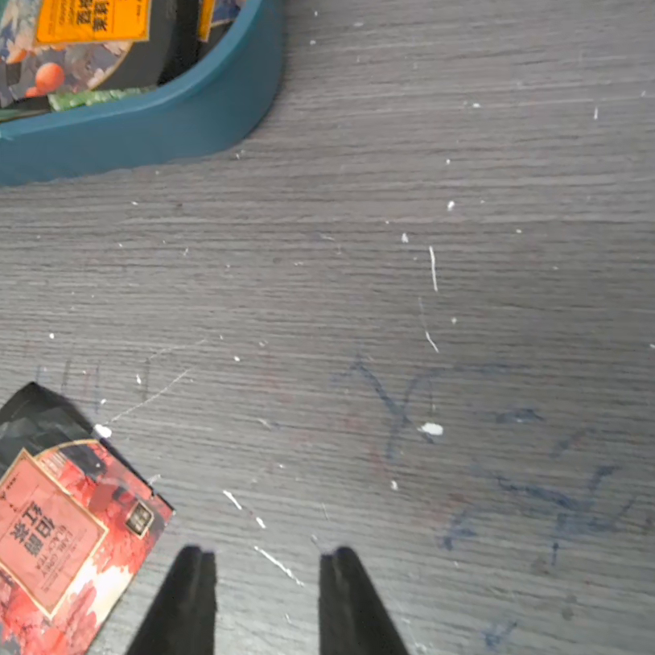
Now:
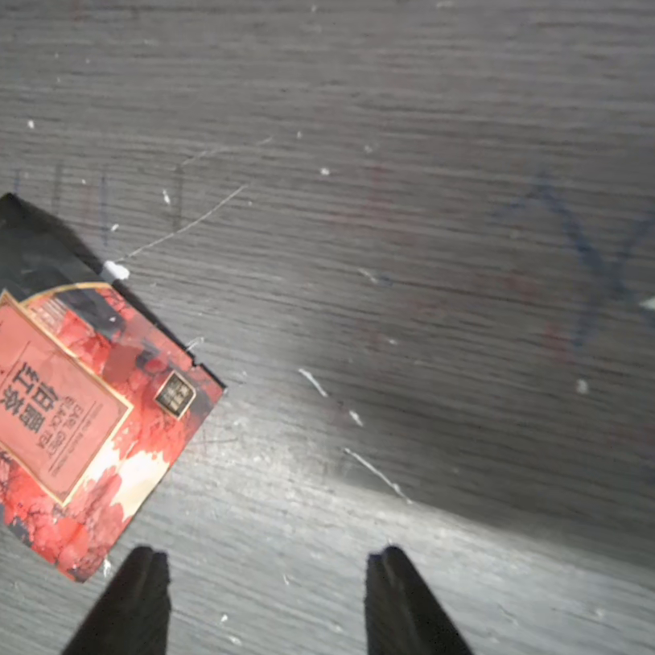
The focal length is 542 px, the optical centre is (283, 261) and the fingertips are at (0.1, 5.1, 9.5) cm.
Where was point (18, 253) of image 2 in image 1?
[35, 421]
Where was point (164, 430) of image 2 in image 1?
[130, 548]
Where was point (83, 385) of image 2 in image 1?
[74, 516]
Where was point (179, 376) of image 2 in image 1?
[142, 504]
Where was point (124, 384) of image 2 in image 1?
[103, 512]
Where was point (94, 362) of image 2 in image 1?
[83, 497]
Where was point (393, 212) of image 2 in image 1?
[277, 381]
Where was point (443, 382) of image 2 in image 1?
[313, 491]
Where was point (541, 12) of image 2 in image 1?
[348, 267]
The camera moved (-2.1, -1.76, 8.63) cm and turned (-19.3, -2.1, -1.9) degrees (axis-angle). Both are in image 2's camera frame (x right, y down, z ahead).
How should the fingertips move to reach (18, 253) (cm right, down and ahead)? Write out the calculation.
Same point in image 1: (35, 421)
Lens distortion: small
With the camera's turn undone = (35, 421) rotated by (19.3, 2.1, 1.9) degrees = (65, 226)
Shift in x = 65 - 18 = 47 px
Pixels from centre = 65 - 283 = -218 px
Depth = (focal length * move right - pixels from centre * move ahead) / shift = (542 * (-2.1) - (-218) * 8.63) / 47 = (-1138.2 - (-1881.34)) / 47 = 743.14 / 47 = 15.8 cm
Right of the camera = (x - centre x) * depth / focal length = (18 - 283) * 15.8 / 542 = -7.7 cm
Down from the camera = (y - centre y) * depth / focal length = (253 - 261) * 15.8 / 542 = -0.2 cm
Offset = (right, down, depth) - fingertips = (-7.7, -0.2, 15.8) - (0.1, 5.1, 9.5) = (-7.8, -5.3, 6.3) cm
Between the fingers? no
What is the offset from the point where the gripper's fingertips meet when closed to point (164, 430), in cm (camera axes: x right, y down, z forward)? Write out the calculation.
Same point in image 1: (130, 548)
Lens distortion: small, but non-square pixels can throw off triangulation
Depth by eye: about 15.1 cm
Right of the camera: about -3.3 cm
Down from the camera: about 4.4 cm
Offset = (right, down, depth) - fingertips = (-3.3, 4.4, 15.1) - (0.1, 5.1, 9.5) = (-3.4, -0.7, 5.6) cm
Between the fingers? no
